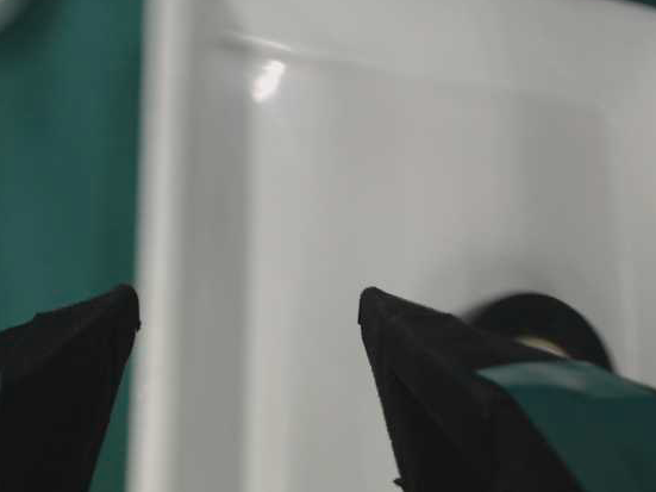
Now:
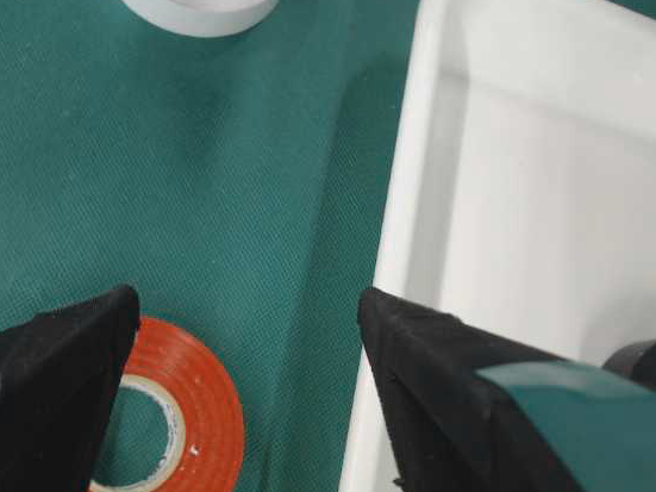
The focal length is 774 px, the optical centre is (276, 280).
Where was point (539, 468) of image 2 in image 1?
on the gripper
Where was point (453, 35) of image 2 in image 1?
[206, 4]
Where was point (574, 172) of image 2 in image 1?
[369, 128]
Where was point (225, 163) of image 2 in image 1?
out of view
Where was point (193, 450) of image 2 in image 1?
out of view
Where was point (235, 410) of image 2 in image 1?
hidden
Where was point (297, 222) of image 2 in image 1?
[65, 231]
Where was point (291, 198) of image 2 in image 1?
[56, 206]
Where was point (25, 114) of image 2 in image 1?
out of view
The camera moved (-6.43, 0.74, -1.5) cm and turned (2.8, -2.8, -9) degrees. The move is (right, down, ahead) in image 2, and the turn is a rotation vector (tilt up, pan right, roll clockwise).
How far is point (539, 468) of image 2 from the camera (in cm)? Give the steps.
In image 1: it moves with the camera, so can't triangulate
Depth by eye ≈ 7.8 cm
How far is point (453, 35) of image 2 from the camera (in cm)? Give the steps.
In image 1: (206, 4)
Lens distortion: small
Without the rotation = (206, 4) rotated by (-2.8, 2.8, 9) degrees = (285, 42)
Disparity in x = 285 − 453 = -168 px
Pixels from centre = 285 − 276 = 9 px
Depth = (focal length × move right − pixels from centre × move ahead) ÷ disparity = (774 × (-6.43) − 9 × (-1.5)) ÷ (-168) = (-4976.82 − (-13.5)) ÷ (-168) = -4963.32 ÷ (-168) = 29.5 cm
